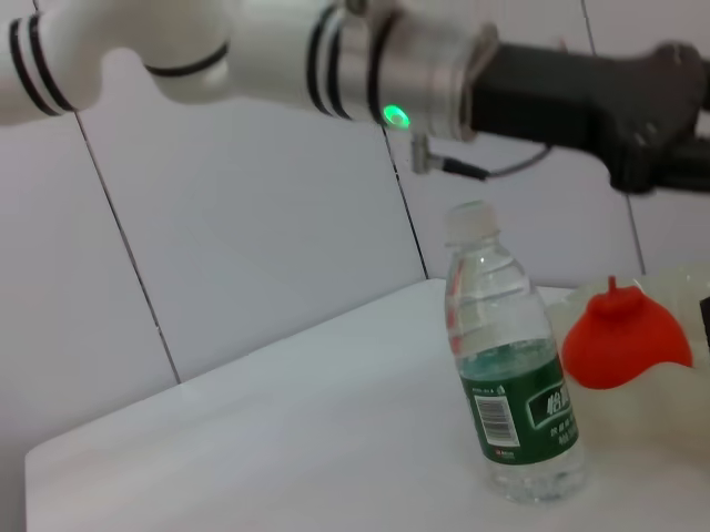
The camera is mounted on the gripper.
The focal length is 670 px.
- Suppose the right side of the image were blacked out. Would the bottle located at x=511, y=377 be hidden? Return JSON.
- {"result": "yes"}
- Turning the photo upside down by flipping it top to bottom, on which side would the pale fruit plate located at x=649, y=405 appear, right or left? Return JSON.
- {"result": "right"}
